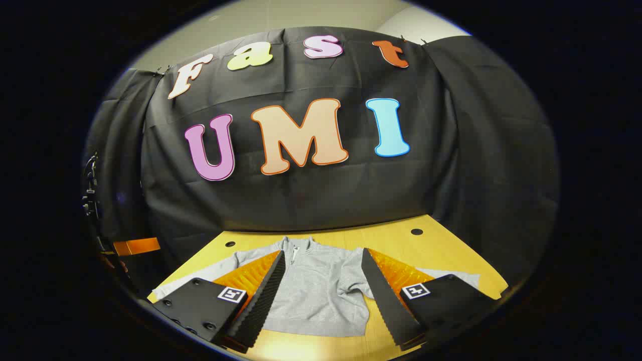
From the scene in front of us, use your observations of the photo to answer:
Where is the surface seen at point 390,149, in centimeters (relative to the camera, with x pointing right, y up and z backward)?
(30.0, 17.6, -63.6)

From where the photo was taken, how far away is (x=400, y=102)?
59.6 cm

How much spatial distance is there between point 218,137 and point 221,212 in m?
0.392

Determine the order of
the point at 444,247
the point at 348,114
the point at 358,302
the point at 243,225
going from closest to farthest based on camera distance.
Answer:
the point at 358,302 < the point at 444,247 < the point at 348,114 < the point at 243,225

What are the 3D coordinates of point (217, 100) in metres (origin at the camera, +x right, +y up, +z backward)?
(-0.440, 0.410, -0.483)

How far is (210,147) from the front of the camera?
0.534m

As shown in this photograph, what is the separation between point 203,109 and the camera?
1.547 ft

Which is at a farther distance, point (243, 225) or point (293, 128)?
point (243, 225)

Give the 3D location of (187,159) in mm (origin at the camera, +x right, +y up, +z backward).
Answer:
(-610, 130, -530)

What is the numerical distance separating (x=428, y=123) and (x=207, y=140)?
102.5 centimetres

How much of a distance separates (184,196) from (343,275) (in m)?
0.812

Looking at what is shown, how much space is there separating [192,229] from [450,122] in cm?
155.7

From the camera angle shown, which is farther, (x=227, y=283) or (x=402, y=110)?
(x=402, y=110)

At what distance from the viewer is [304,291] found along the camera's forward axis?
0.329 m

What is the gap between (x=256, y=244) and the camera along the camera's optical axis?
2.029 ft

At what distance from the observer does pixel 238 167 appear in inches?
23.16

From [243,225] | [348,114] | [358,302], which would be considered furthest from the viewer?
[243,225]

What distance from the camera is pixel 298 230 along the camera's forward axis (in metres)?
0.700

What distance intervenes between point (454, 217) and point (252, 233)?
45.96 inches

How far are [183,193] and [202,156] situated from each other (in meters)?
0.270

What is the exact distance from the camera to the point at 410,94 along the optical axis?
1.926 ft

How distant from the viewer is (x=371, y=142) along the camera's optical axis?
2.056 ft

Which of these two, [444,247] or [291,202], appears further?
[291,202]
